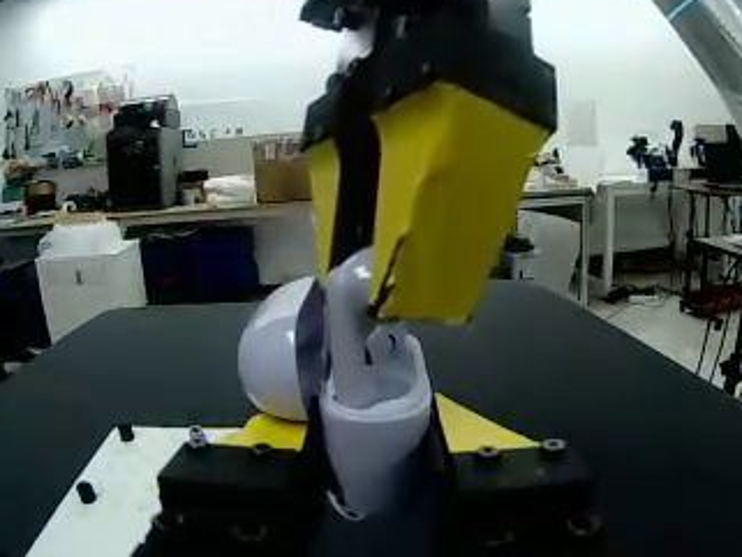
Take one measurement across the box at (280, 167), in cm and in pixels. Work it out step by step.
Physical size ~ 31.8 cm
Opposite edges: (277, 138), (284, 200)
Size in the image = sqrt((284 - 277)**2 + (200 - 138)**2) = 62 px
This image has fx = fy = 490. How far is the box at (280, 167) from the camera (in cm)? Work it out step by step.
Distance from the camera = focal length * physical size / size in the image = 490 * 31.8 / 62 = 251.3 cm
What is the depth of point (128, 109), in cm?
256.5
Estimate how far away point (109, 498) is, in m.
0.24
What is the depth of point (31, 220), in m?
2.48
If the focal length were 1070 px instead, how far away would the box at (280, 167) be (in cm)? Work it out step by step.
Distance from the camera = focal length * physical size / size in the image = 1070 * 31.8 / 62 = 548.8 cm
